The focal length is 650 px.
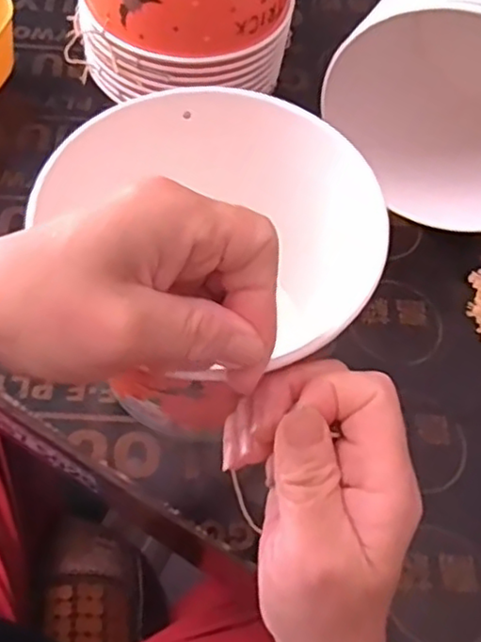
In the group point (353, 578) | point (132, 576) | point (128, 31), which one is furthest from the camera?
point (132, 576)

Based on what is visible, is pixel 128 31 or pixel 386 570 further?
pixel 128 31

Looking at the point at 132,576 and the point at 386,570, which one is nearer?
the point at 386,570

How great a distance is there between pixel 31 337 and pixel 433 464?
0.286 meters

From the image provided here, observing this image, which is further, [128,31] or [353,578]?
[128,31]

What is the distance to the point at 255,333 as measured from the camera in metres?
0.233

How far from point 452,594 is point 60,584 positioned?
43.7 cm

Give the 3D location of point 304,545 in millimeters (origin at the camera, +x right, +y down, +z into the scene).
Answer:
(22, 80, 237)

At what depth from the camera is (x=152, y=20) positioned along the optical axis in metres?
0.434

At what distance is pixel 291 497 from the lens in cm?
24.7

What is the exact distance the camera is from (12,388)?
0.387 meters

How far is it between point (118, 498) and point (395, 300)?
768 millimetres

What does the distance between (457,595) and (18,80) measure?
47.9 cm

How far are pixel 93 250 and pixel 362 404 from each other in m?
0.119

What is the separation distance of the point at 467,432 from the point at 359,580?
0.677 ft

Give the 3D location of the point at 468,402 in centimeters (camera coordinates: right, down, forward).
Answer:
(14.1, 5.1, 42.4)

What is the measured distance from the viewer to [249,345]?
0.234 meters

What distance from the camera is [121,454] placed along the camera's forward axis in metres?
0.378

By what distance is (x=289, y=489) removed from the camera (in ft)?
0.813

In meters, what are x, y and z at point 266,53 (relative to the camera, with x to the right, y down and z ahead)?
(0.018, -0.209, 0.502)

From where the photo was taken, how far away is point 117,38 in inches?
17.91

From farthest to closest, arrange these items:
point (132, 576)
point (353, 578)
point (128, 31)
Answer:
point (132, 576), point (128, 31), point (353, 578)

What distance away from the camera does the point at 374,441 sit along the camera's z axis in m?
0.248
